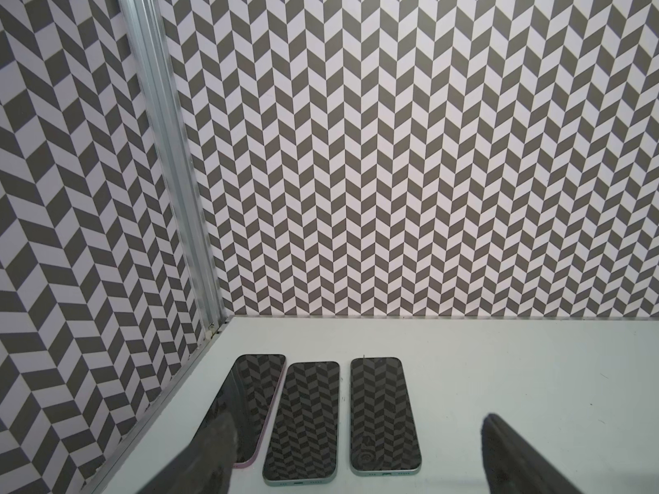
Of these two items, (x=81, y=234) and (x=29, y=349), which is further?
(x=81, y=234)

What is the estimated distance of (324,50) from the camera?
16.10 inches

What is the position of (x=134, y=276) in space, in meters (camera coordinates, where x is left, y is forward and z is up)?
(0.251, 0.377, -0.039)

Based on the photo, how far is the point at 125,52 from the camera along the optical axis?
1.274 feet

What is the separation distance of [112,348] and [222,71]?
37.6cm

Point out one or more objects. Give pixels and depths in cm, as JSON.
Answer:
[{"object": "pink-edged phone", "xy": [246, 402], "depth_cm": 32.9}, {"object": "end phone", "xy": [384, 413], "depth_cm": 30.7}]

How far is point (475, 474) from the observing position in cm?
24.4

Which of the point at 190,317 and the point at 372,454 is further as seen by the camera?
the point at 190,317

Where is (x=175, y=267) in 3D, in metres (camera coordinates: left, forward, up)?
(0.238, 0.452, -0.033)

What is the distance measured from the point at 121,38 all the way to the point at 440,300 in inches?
23.24

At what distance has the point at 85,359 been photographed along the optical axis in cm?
30.8

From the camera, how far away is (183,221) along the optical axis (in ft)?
1.512

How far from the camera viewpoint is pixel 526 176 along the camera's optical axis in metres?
0.433

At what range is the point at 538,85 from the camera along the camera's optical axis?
392 millimetres

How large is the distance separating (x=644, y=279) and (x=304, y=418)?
630 millimetres

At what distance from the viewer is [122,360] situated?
353 mm

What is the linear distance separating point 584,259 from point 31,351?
0.749m

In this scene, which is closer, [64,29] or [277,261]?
[64,29]
